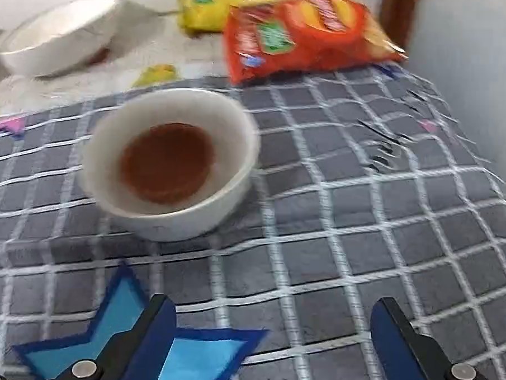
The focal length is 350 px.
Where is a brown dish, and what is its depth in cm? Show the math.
Position in the image: (168, 163)
Edge pixels: (129, 188), (210, 137)
Apparent span = sqrt((210 - 129)^2 + (188 - 137)^2) = 96 px
Physical span: about 7.0 cm
Depth = focal length * physical span / apparent span = 350 * 7.0 / 96 = 25.5 cm
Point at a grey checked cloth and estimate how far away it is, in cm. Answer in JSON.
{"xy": [372, 198], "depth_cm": 25.7}
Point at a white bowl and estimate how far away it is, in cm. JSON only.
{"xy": [232, 130], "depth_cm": 24.2}
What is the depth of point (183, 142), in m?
0.25
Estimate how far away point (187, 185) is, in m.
0.23
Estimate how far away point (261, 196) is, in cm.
25.7
